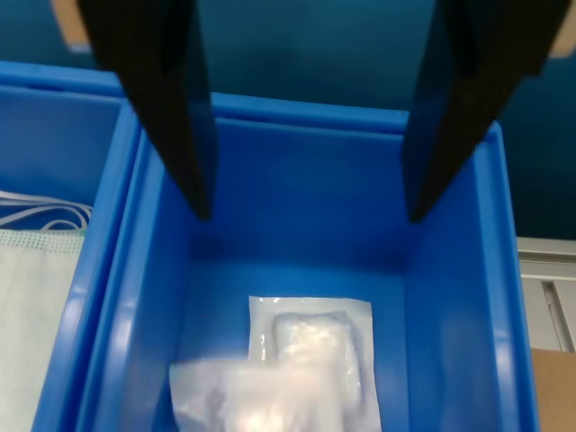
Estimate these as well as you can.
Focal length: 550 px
Kindly provide the distance between pixel [390, 68] and pixel [416, 237].
(A) 213 mm
(B) 361 mm
(C) 126 mm
Answer:
(C) 126 mm
i need the depth for pixel [390, 68]
(A) 373 mm
(B) 249 mm
(C) 559 mm
(D) 166 mm
Answer:
(A) 373 mm
Would you say pixel [416, 237] or pixel [275, 149] is farther from the camera?
(A) pixel [416, 237]
(B) pixel [275, 149]
Answer:
(A) pixel [416, 237]
Let me know the depth of pixel [77, 119].
(A) 766 mm
(B) 251 mm
(C) 439 mm
Answer:
(B) 251 mm
Pixel [247, 358] vs pixel [125, 183]: how much deeper into the scene is the first?
(A) 86 mm
(B) 140 mm
Answer:
(A) 86 mm
